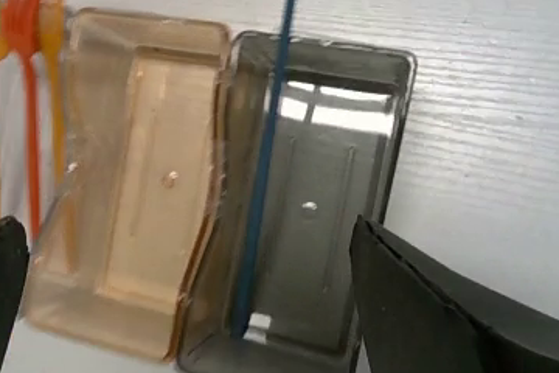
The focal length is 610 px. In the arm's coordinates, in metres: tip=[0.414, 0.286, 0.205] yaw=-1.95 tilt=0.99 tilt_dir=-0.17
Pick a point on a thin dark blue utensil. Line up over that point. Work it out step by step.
Thin dark blue utensil: pixel (255, 213)
Spot straight below the gripper: (306, 222)
Error right in the image: about -0.027 m
Error up in the image: about 0.004 m
Image right, in the arm's axes = (cos(yaw), sin(yaw)) = (cos(-1.95), sin(-1.95)) = (-0.370, -0.929)
Image up, in the arm's axes = (-sin(yaw), cos(yaw)) = (0.929, -0.370)
Move = error right * image right + error up * image up = -0.027 * (-0.370, -0.929) + 0.004 * (0.929, -0.370) = (0.014, 0.024) m
New position = tip + move = (0.414, 0.286) + (0.014, 0.024) = (0.428, 0.310) m
Length of the move = sqrt(0.014^2 + 0.024^2) = 0.028 m
Lined up to begin with (within 0.02 m)? 0.028 >= 0.02, so no
